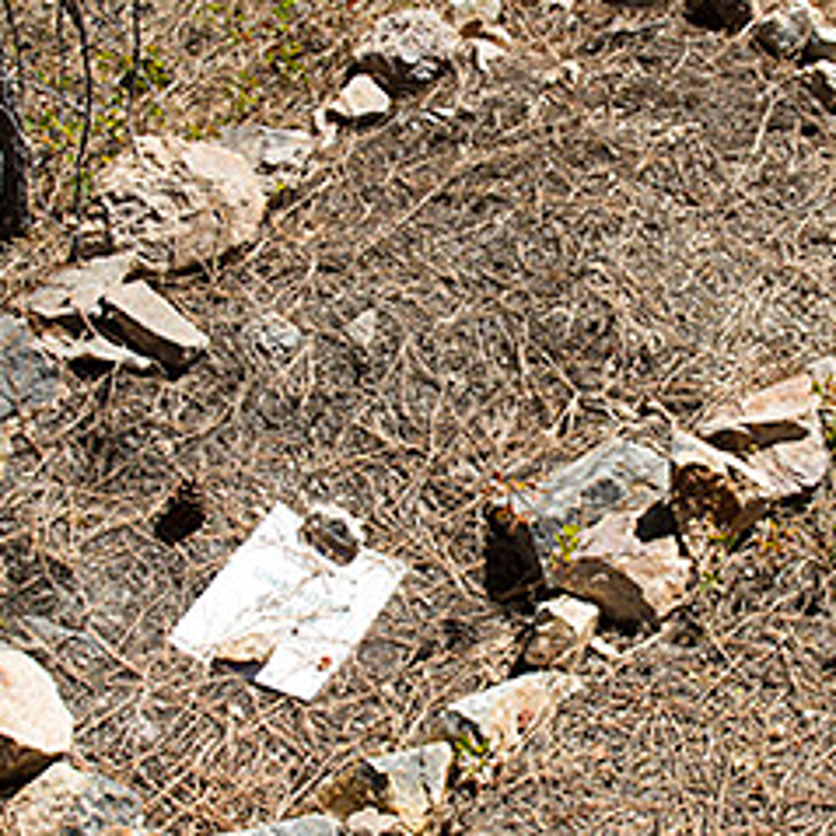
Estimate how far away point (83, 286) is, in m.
4.049
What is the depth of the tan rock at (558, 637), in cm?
340.0
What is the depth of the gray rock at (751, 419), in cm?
378.9
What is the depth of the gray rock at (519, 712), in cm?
325.8
